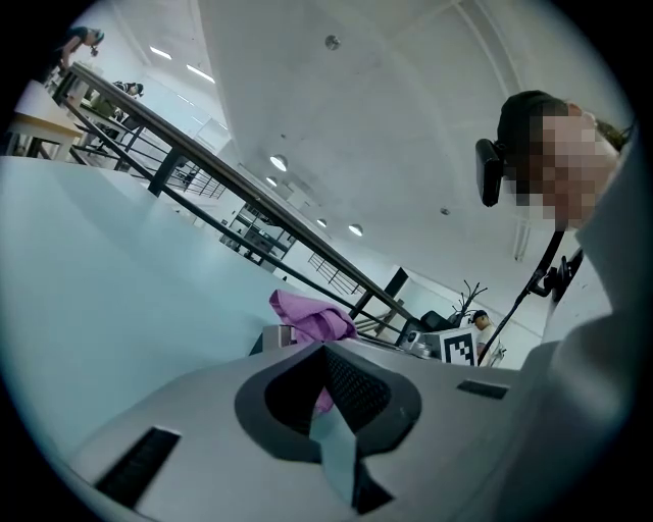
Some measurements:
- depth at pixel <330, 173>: 411 cm
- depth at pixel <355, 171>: 353 cm
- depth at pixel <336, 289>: 573 cm
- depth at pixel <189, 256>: 32 cm
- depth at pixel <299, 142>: 345 cm
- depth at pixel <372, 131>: 231 cm
